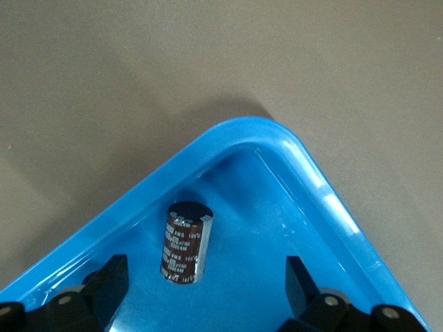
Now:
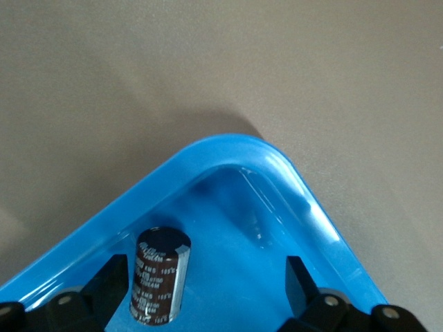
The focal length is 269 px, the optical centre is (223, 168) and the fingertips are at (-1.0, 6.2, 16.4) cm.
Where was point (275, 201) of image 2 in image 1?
[286, 177]
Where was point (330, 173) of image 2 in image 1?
[337, 154]
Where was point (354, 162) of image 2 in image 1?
[359, 143]
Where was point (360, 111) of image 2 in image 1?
[364, 98]
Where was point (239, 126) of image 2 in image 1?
[255, 111]
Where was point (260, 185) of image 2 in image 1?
[274, 163]
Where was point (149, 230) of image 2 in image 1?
[176, 203]
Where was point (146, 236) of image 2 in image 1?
[175, 207]
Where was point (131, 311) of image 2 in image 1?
[162, 272]
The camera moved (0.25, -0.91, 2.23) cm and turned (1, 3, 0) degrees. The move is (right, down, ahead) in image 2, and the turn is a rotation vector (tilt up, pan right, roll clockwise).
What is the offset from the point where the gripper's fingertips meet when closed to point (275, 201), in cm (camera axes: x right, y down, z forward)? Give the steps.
Same point in image 1: (286, 177)
Lens distortion: small
Corrected for the turn = (286, 177) rotated by (-1, -3, 0) degrees = (271, 182)
Disparity in y = 182 − 201 = -19 px
Pixels from centre = 182 − 168 = 14 px
Depth = (focal length × move down − pixels from centre × move ahead) ÷ disparity = (269 × (-0.91) − 14 × 2.23) ÷ (-19) = (-244.79 − 31.22) ÷ (-19) = -276.01 ÷ (-19) = 14.5 cm
Right of the camera = (x − centre x) × depth ÷ focal length = (275 − 223) × 14.5 ÷ 269 = 2.8 cm
Down from the camera = (y − centre y) × depth ÷ focal length = (201 − 168) × 14.5 ÷ 269 = 1.8 cm
Offset = (right, down, depth) − fingertips = (2.8, 1.8, 14.5) − (-1.0, 6.2, 16.4) = (3.8, -4.4, -1.9) cm
If I closed now, would that point be between the fingertips? no
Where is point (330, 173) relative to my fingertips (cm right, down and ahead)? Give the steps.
Same point in image 1: (337, 154)
Lens distortion: small
Corrected for the turn = (337, 154) rotated by (-1, -3, 0) degrees = (321, 159)
Disparity in y = 159 − 173 = -14 px
Pixels from centre = 159 − 168 = -9 px
Depth = (focal length × move down − pixels from centre × move ahead) ÷ disparity = (269 × (-0.91) − (-9) × 2.23) ÷ (-14) = (-244.79 − (-20.07)) ÷ (-14) = -224.72 ÷ (-14) = 16.1 cm
Right of the camera = (x − centre x) × depth ÷ focal length = (330 − 223) × 16.1 ÷ 269 = 6.4 cm
Down from the camera = (y − centre y) × depth ÷ focal length = (173 − 168) × 16.1 ÷ 269 = 0.3 cm
Offset = (right, down, depth) − fingertips = (6.4, 0.3, 16.1) − (-1.0, 6.2, 16.4) = (7.4, -5.9, -0.3) cm
If I closed now, would that point be between the fingertips? no
